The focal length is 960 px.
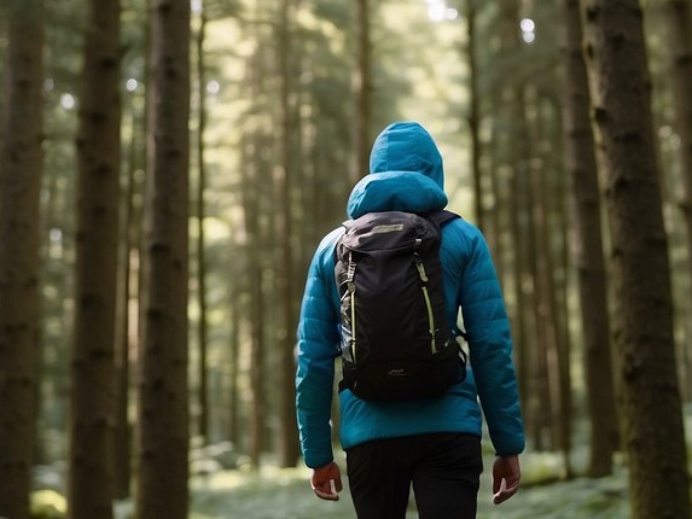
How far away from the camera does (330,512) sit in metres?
15.9

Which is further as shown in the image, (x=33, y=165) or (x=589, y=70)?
(x=33, y=165)

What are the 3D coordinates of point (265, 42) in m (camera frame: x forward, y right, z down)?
(26.12, -2.14, -5.76)

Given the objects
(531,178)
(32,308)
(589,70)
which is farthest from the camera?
(531,178)

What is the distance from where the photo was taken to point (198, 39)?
1961cm

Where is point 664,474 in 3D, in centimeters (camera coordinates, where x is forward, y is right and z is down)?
(610, 208, 141)

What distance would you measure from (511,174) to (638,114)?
17.1 m

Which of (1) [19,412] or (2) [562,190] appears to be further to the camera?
(2) [562,190]

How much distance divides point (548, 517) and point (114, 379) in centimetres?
447

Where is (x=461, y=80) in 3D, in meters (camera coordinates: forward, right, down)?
(22.29, 2.68, -4.10)

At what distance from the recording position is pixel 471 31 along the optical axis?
16758 millimetres

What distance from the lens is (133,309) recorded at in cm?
2284

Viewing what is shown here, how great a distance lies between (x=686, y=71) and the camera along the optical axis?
11.0 metres

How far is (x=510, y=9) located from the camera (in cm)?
2126

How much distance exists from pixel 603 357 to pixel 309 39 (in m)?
12.2

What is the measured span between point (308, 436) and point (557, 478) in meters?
10.9

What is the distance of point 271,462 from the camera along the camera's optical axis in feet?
103

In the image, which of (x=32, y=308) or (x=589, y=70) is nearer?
(x=589, y=70)

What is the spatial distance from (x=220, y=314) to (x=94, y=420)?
3398 cm

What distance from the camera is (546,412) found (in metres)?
21.4

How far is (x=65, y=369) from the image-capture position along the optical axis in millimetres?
28801

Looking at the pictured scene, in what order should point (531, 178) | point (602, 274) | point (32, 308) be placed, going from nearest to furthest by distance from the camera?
point (32, 308) < point (602, 274) < point (531, 178)

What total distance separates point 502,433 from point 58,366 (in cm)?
2676
